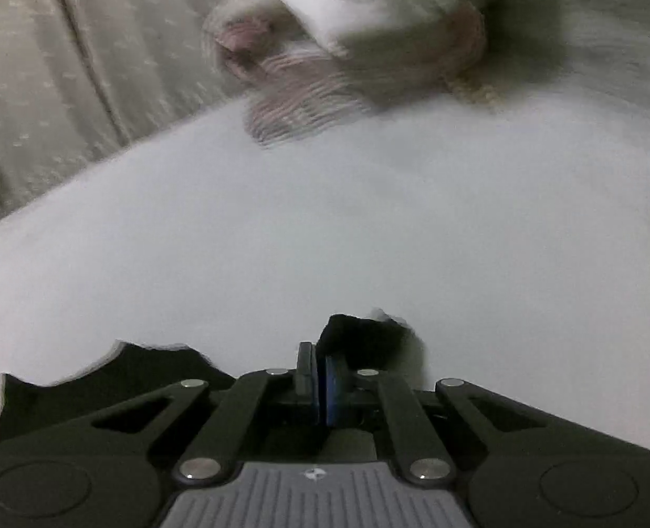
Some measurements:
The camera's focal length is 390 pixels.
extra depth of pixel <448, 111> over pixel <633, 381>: 34.6 centimetres.
